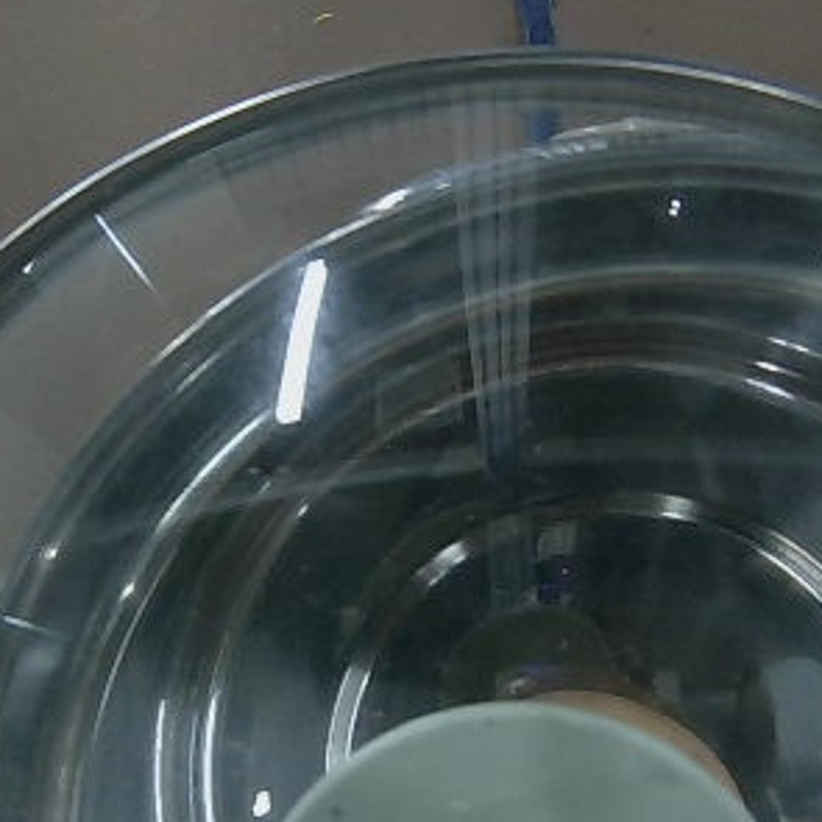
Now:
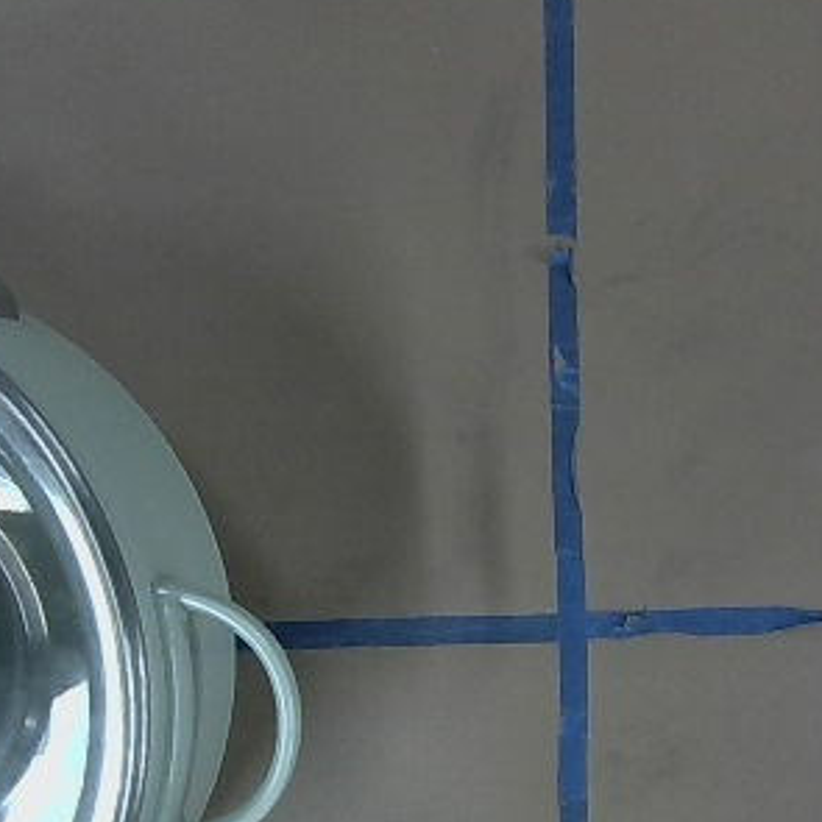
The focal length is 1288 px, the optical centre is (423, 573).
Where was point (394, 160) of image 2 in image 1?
out of view
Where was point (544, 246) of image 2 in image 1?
out of view
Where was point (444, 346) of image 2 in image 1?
out of view
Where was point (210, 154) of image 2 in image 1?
out of view
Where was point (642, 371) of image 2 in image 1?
out of view
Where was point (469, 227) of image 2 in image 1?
out of view
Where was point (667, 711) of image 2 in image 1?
out of view
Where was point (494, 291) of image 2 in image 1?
out of view
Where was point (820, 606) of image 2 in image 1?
out of view
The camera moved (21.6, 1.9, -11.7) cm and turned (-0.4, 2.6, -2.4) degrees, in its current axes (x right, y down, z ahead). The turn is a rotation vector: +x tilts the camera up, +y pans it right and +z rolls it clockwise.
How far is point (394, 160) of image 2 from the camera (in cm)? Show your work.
Same point in image 1: out of view, so can't triangulate
Depth by eye ≈ 43.7 cm
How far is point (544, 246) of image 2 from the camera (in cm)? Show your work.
Same point in image 1: out of view, so can't triangulate
Depth by eye ≈ 43.8 cm
